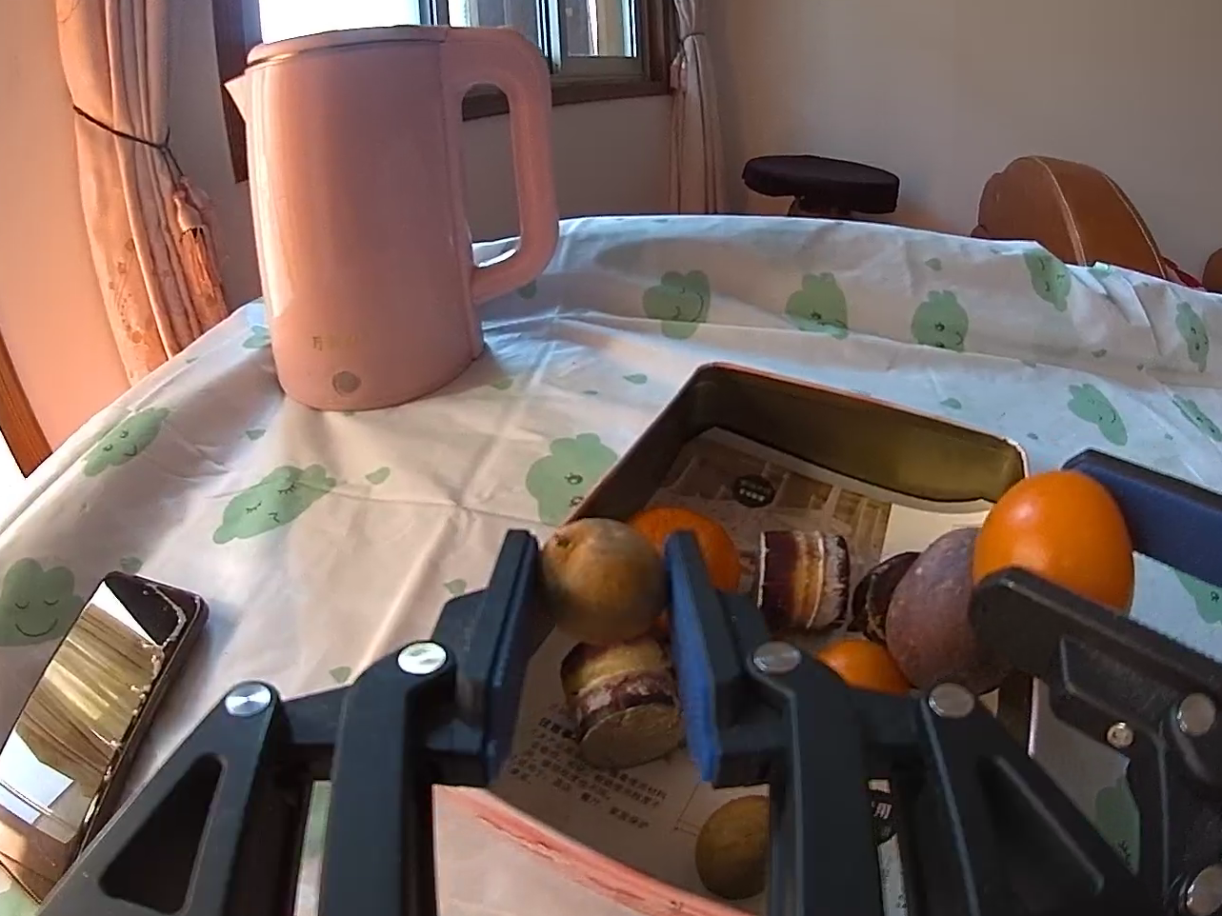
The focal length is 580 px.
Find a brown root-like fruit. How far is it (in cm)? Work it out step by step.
Position in the image: (603, 572)
Edges: (588, 518), (618, 640)
Size in the image = sqrt((618 - 588)**2 + (640 - 518)**2) = 126 px
Physical size ~ 2.4 cm
Depth = focal length * physical size / size in the image = 580 * 2.4 / 126 = 11.0 cm
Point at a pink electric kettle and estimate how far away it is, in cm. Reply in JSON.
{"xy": [375, 284], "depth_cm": 29.3}
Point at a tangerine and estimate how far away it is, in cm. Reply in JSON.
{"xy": [1057, 525], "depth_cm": 7.7}
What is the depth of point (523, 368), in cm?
34.9
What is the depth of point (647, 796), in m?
0.135
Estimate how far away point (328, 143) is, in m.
0.250
